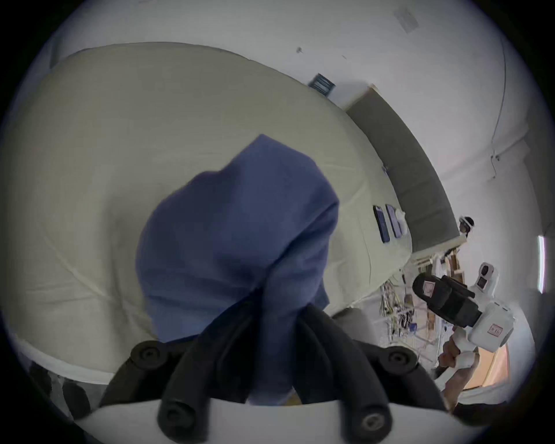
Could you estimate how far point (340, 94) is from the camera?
938 mm

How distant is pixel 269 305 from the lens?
0.302ft

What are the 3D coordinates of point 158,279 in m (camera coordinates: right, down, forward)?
(-0.130, 0.062, 0.142)

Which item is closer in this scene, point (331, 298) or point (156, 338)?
point (156, 338)

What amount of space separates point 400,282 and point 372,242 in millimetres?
1832

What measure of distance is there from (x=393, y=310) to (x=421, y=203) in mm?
1366

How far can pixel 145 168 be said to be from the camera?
0.184m

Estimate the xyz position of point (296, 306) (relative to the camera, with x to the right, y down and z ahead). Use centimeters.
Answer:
(1.1, 5.0, 8.9)

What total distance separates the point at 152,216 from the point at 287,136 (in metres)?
0.372

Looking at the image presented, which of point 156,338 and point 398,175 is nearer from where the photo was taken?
point 156,338

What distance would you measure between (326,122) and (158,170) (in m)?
0.684

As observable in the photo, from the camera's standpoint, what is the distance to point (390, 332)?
121.2 centimetres

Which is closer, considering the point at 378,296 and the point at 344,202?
the point at 344,202

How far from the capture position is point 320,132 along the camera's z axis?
21.18 inches

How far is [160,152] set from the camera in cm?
20.5

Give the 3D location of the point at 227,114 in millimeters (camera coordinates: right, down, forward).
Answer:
(-114, -244, 312)

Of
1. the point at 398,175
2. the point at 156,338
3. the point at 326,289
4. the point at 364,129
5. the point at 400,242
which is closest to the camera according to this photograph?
the point at 156,338

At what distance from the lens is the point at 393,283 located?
149.8 cm

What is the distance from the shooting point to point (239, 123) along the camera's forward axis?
1.060ft

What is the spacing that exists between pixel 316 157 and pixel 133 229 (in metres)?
0.457

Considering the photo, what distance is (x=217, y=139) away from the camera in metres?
0.275

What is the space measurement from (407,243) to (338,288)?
2.037 ft

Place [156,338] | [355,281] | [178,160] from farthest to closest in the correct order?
1. [355,281]
2. [178,160]
3. [156,338]
